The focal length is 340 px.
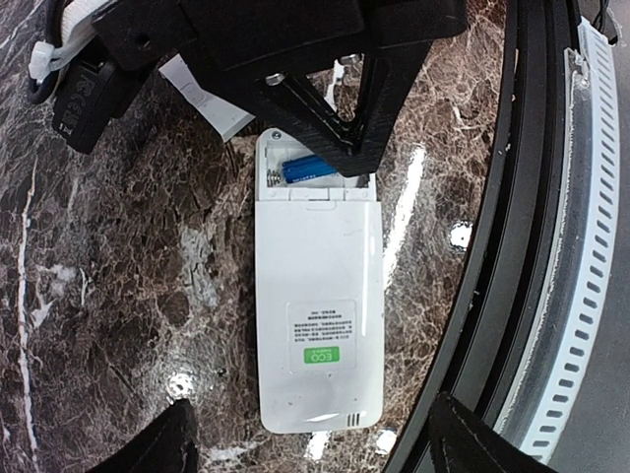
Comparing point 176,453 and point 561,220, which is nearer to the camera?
point 176,453

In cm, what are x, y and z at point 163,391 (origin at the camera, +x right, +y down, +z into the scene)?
(-7.0, 7.5, 14.4)

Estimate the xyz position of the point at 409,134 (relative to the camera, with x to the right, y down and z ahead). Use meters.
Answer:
(0.054, -0.054, 0.166)

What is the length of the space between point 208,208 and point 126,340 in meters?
0.077

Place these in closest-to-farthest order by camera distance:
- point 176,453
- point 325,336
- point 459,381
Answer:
point 176,453
point 325,336
point 459,381

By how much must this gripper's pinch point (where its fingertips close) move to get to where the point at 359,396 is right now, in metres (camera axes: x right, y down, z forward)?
(0.021, 0.015, 0.042)

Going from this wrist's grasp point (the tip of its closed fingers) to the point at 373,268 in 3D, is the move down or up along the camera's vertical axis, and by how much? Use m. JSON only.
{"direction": "up", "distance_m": 0.041}

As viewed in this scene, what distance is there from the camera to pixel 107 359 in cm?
14.2

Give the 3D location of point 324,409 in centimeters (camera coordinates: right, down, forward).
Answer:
(0.8, 7.4, 13.3)

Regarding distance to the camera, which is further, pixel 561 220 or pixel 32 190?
pixel 561 220

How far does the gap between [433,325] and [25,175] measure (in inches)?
9.45

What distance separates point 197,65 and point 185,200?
8.7 centimetres

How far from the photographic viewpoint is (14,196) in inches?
5.65

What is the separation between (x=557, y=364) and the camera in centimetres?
15.9

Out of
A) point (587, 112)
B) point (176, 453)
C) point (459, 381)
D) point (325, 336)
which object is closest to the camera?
point (176, 453)

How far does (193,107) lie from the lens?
0.515 ft

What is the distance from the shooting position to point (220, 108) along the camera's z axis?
14.7 centimetres

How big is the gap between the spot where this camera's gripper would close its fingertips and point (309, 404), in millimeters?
44

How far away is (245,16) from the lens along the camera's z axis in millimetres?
61

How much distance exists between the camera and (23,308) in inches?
5.48

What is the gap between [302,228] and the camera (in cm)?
13.9

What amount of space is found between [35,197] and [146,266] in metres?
0.082

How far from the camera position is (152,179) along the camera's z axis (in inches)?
5.99

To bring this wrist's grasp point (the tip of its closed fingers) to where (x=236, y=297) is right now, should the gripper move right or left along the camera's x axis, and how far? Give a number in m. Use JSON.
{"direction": "left", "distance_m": 0.034}

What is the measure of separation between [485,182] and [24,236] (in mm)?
260

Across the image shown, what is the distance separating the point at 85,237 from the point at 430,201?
0.582 feet

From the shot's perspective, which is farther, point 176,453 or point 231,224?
point 231,224
